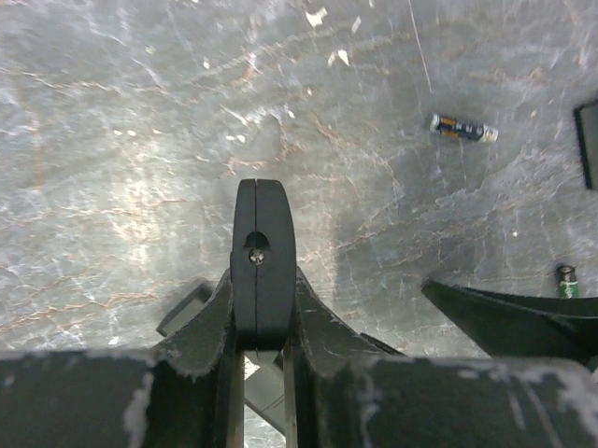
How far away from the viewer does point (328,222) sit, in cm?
25.0 cm

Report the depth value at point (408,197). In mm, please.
253 mm

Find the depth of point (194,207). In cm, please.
23.4 cm

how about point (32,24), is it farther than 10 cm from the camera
yes

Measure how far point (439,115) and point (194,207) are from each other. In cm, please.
15.3 cm

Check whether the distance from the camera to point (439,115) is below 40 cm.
yes

